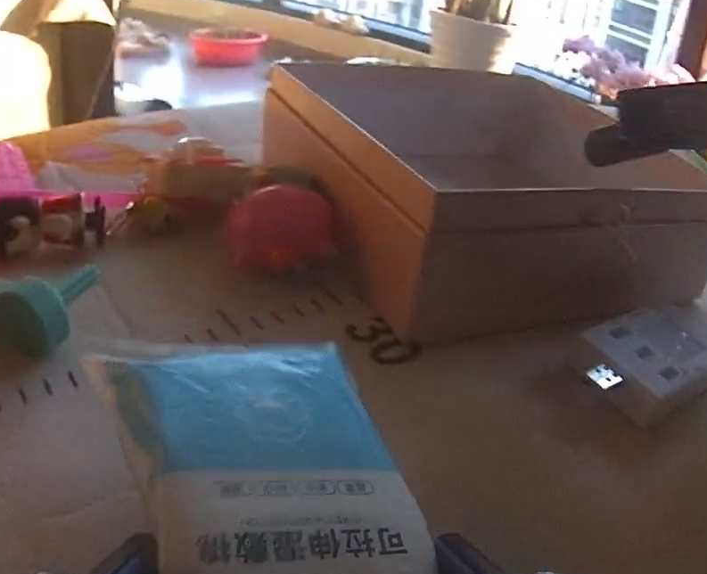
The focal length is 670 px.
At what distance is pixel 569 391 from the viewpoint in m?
0.264

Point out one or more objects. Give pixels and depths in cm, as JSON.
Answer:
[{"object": "round pink toy", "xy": [279, 229], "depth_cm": 29.8}, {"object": "flat sealed packet", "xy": [266, 456], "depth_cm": 12.5}, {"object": "small white adapter block", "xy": [653, 367], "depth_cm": 25.9}]

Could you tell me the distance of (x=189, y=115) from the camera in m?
0.477

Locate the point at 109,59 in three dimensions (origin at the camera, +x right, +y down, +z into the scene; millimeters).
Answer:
(-353, -350, 911)

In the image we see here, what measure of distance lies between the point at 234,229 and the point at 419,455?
13.4cm

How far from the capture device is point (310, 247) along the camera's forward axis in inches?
12.03

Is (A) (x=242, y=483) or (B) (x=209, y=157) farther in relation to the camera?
(B) (x=209, y=157)

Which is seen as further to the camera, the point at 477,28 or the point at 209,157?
the point at 477,28

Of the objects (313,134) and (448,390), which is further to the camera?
(313,134)

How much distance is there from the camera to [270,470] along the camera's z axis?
12.2cm

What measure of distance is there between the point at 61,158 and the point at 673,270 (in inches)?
14.55

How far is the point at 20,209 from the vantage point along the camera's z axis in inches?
11.40

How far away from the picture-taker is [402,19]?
110.77 inches

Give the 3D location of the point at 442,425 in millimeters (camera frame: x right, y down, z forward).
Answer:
(33, 50, 237)

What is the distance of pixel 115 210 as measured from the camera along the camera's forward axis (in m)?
0.341

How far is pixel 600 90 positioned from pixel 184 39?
212.0 centimetres

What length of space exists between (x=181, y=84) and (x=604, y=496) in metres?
2.573

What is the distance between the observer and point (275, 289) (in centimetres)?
30.0
